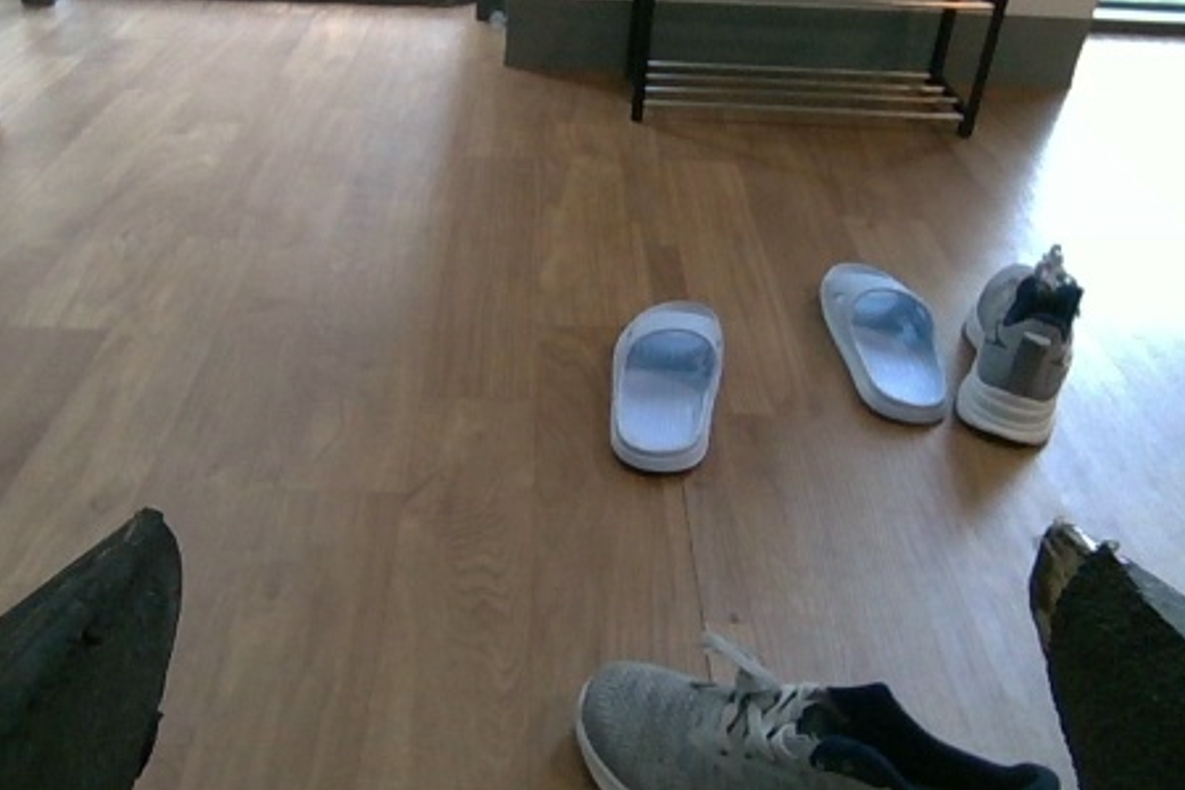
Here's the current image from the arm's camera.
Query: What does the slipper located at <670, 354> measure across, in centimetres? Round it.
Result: Maybe 9 cm.
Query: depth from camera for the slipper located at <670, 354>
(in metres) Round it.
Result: That's 0.97 m.
